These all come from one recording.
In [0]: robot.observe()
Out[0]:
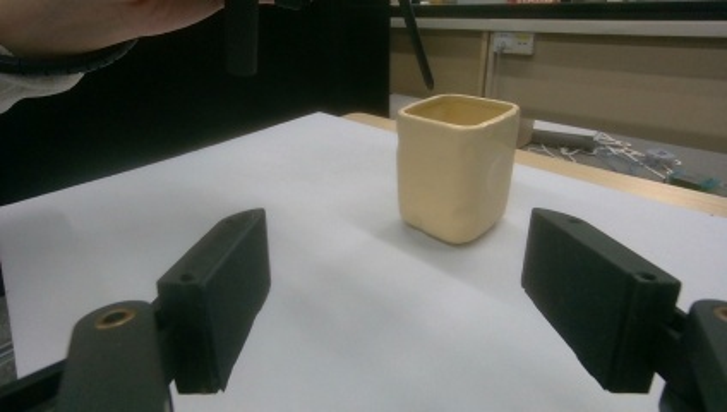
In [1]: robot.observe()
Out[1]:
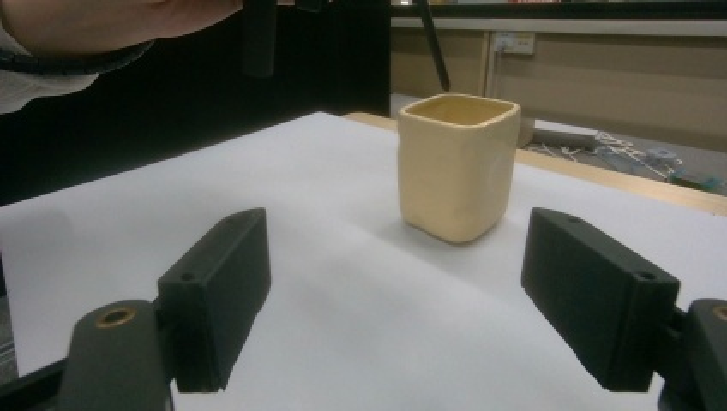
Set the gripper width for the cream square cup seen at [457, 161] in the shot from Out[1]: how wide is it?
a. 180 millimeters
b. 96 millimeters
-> b. 96 millimeters
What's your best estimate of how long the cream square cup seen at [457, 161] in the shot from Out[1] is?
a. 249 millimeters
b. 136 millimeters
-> b. 136 millimeters
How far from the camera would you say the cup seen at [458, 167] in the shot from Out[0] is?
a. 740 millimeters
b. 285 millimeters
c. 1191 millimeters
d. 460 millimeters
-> b. 285 millimeters
